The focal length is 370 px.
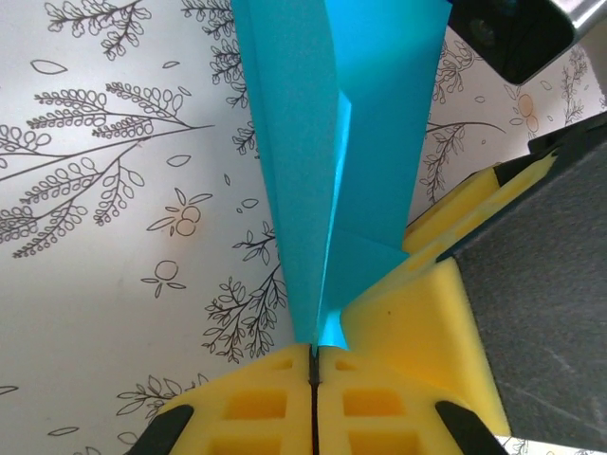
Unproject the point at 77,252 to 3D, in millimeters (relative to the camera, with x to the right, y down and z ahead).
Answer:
(-57, 6, 91)

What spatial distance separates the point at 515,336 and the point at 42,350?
0.10 m

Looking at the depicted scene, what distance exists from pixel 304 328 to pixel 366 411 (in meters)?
0.05

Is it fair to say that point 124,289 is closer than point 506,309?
No

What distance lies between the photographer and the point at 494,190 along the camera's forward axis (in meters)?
0.11

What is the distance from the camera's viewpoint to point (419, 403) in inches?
2.47

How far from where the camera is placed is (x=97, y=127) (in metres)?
0.09

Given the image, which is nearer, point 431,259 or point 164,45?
point 431,259

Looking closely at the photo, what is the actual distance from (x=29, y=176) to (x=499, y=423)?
115 mm

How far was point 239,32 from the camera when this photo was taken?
0.372ft

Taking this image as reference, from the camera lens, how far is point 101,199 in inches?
3.70

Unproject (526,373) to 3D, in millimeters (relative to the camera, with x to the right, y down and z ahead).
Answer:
(41, 27, 67)

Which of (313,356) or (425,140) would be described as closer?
(313,356)

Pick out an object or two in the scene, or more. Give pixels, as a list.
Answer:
- paper [332,142]

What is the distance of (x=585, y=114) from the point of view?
0.698 feet

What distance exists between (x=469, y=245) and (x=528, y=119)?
0.15 m

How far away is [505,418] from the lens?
6.9cm

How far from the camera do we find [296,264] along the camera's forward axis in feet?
0.37
